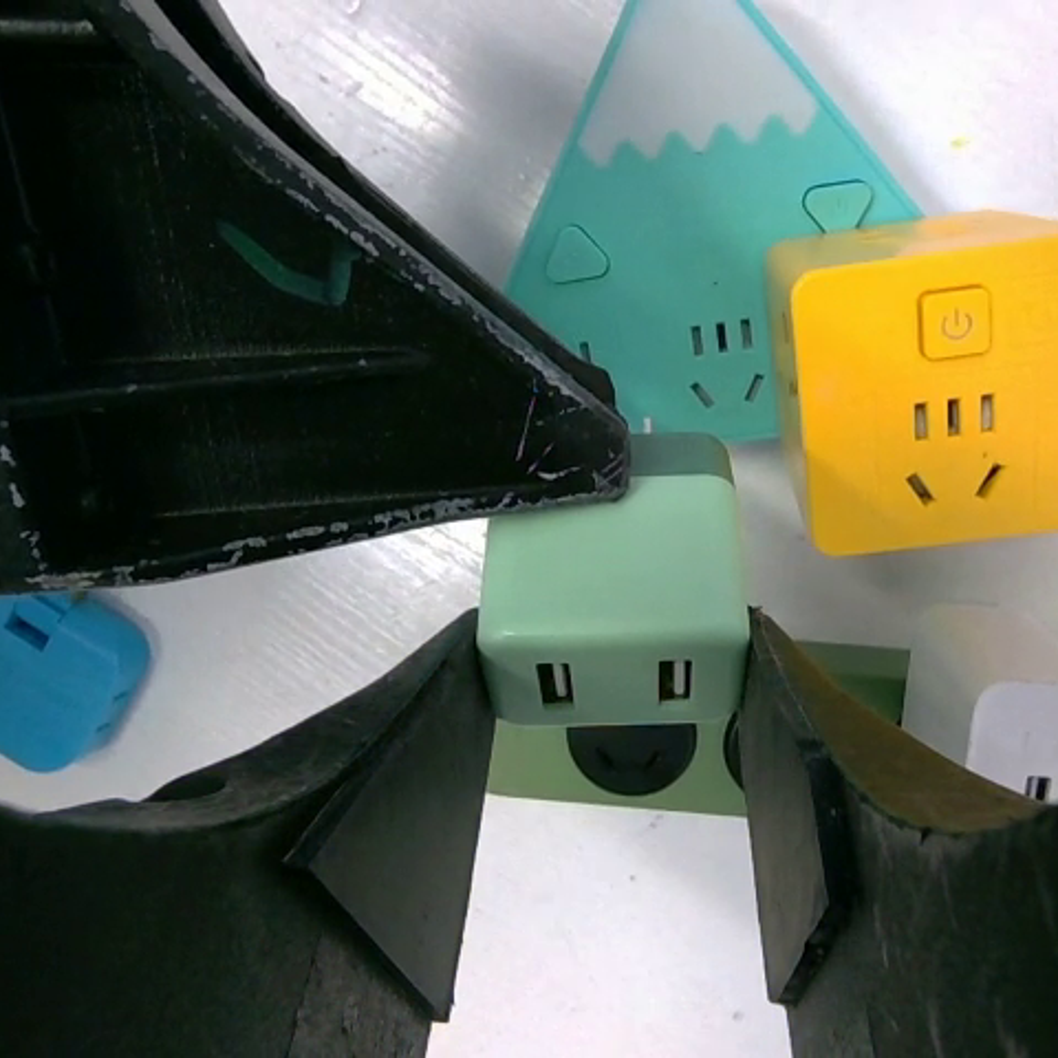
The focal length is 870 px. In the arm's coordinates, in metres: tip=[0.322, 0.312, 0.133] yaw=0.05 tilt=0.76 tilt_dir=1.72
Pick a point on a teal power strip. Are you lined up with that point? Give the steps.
Teal power strip: at (710, 153)
Where the gripper would land, going straight down: (617, 632)
Offset right in the image ≈ 0.013 m
Offset up in the image ≈ 0.099 m
Image right, in the arm's axes = (cos(yaw), sin(yaw)) = (cos(0.05), sin(0.05)) = (0.999, 0.050)
Image up, in the arm's axes = (-sin(yaw), cos(yaw)) = (-0.050, 0.999)
Move = offset right * image right + offset up * image up = 0.013 * (0.999, 0.050) + 0.099 * (-0.050, 0.999) = (0.008, 0.100) m
New position = tip + move = (0.322, 0.312) + (0.008, 0.100) = (0.330, 0.412) m
Distance to move = sqrt(0.008^2 + 0.100^2) = 0.100 m
Lined up (within 0.02 m)? 0.100 >= 0.02, so no
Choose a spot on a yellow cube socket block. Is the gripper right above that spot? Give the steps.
Yellow cube socket block: at (942, 342)
Where the gripper would land, going straight down: (617, 632)
Offset right in the image ≈ 0.058 m
Offset up in the image ≈ 0.050 m
Image right, in the arm's axes = (cos(yaw), sin(yaw)) = (cos(0.05), sin(0.05)) = (0.999, 0.050)
Image up, in the arm's axes = (-sin(yaw), cos(yaw)) = (-0.050, 0.999)
Move = offset right * image right + offset up * image up = 0.058 * (0.999, 0.050) + 0.050 * (-0.050, 0.999) = (0.055, 0.053) m
New position = tip + move = (0.322, 0.312) + (0.055, 0.053) = (0.377, 0.365) m
Distance to move = sqrt(0.055^2 + 0.053^2) = 0.076 m
Lined up (within 0.02 m)? 0.076 >= 0.02, so no
